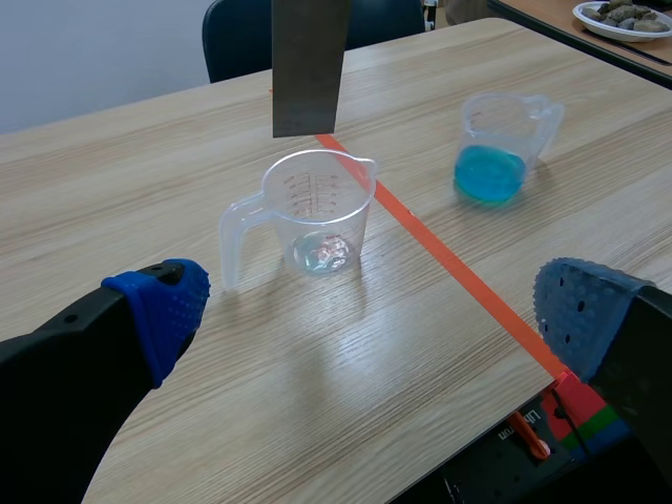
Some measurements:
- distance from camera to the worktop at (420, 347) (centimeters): 34.4
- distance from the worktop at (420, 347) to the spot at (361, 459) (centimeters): 10.2
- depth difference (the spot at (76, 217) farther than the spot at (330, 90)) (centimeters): 23.9
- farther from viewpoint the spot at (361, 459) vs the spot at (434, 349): spot at (434, 349)
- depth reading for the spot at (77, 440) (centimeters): 7.3
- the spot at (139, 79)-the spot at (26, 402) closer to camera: spot at (26, 402)
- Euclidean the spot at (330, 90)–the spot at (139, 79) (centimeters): 100.1
